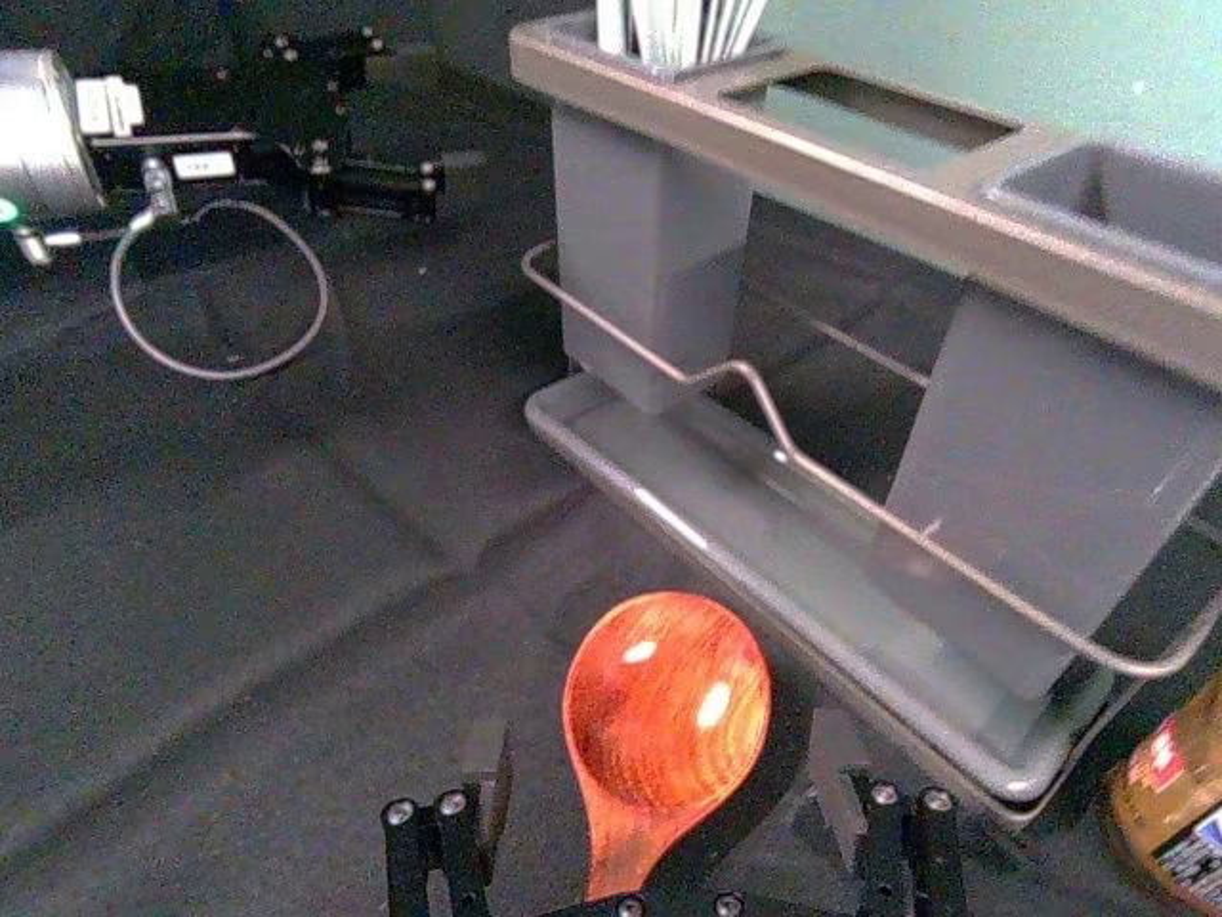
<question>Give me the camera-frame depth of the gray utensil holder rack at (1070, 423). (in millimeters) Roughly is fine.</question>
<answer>156 mm.</answer>
